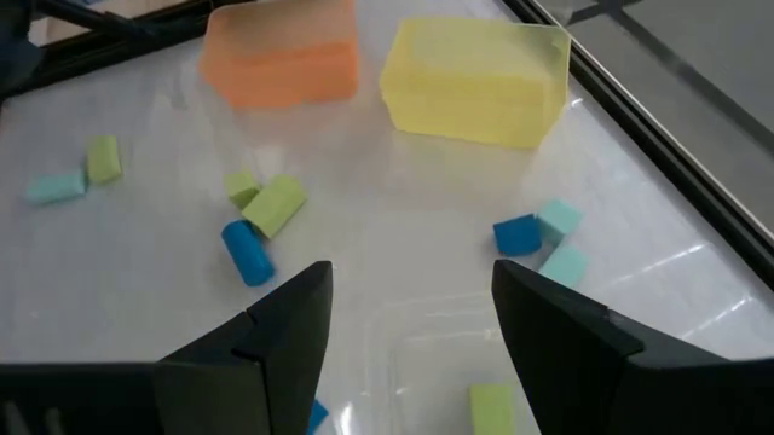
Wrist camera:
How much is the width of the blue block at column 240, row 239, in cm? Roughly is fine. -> 3 centimetres
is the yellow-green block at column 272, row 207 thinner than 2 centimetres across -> no
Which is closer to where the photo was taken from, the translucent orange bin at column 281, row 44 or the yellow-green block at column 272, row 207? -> the yellow-green block
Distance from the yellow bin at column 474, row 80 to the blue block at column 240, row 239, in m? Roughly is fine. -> 0.33 metres
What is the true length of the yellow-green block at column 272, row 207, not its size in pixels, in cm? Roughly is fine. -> 6 centimetres
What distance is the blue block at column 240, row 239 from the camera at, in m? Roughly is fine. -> 0.38 metres
